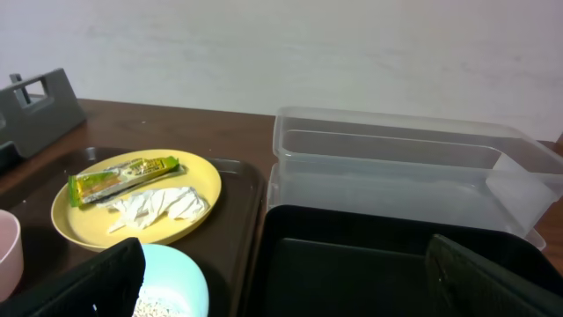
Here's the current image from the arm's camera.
**What's the forward offset of the plate at x=83, y=224 from the fingertips along the tool axis?**
17.7 centimetres.

**remaining TCP advance to the snack wrapper at x=92, y=186?**
22.7 centimetres.

**Could you work out how far sideways the hand has to go to line up with the light blue bowl at x=172, y=272?**
Left by 8.8 centimetres.

**Give the lateral move that would center the gripper on the snack wrapper at x=92, y=186.**
Left by 22.9 centimetres.

**So is the plate at x=83, y=224 left of the fingers, or right of them?**
Left.

